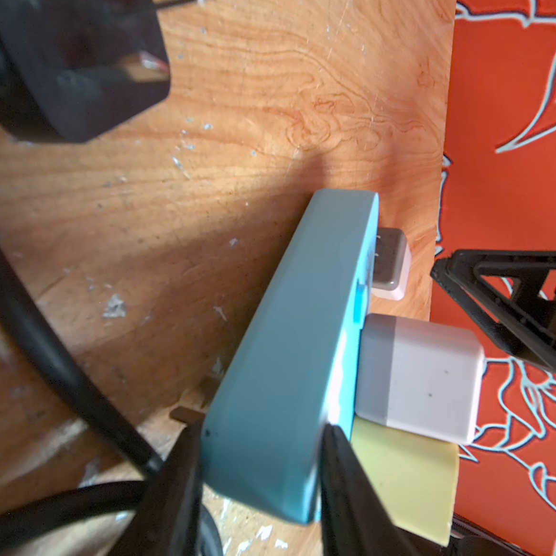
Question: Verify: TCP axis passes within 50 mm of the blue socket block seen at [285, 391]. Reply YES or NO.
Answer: YES.

